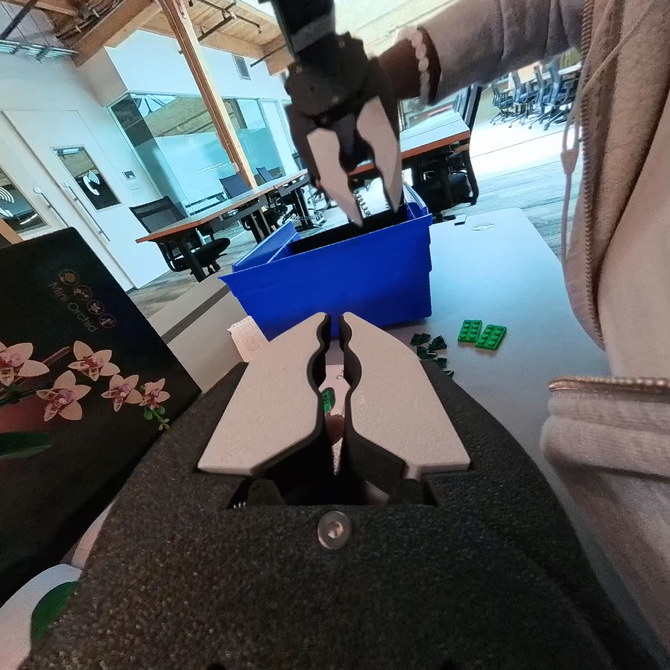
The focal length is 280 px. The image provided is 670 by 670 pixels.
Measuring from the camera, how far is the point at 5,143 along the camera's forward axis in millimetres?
3325

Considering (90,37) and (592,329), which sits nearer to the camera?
(592,329)

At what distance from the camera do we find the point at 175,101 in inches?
181.89

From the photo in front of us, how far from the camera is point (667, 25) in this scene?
118mm

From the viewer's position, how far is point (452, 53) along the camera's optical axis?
0.924 ft

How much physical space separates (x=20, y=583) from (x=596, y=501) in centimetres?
33.4

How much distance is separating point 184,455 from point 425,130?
8.202ft

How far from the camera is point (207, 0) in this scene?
402.4 cm

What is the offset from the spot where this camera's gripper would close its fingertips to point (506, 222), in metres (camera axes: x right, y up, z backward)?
(0.284, 0.178, -0.321)

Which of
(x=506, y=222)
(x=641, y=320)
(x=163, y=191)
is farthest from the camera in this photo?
(x=163, y=191)

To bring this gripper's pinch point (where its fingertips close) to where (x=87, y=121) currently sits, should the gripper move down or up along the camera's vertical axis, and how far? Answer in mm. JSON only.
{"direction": "up", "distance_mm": 3108}

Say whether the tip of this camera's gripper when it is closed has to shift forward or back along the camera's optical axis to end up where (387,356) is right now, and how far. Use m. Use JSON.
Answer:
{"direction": "back", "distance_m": 0.047}

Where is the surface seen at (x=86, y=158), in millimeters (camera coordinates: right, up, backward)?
(-3598, 2558, -4068)

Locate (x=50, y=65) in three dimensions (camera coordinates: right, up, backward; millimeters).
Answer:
(-3780, 3580, -3738)

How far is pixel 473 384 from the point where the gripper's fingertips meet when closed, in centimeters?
14.0

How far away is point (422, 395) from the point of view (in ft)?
0.27

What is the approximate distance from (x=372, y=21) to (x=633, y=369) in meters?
7.18

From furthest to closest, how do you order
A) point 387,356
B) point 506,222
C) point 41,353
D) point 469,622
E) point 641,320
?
point 506,222 → point 41,353 → point 641,320 → point 387,356 → point 469,622

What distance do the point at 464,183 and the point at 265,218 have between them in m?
2.24

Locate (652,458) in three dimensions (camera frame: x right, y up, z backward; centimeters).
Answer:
(9.6, -3.7, -8.5)

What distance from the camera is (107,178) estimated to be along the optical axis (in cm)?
429.0

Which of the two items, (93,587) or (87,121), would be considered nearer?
(93,587)

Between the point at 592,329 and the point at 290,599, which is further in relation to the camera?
the point at 592,329

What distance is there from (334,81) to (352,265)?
15.4 centimetres

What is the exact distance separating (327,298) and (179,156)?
5.99m

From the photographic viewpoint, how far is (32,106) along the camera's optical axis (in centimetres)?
355.3

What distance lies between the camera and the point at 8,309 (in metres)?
0.18
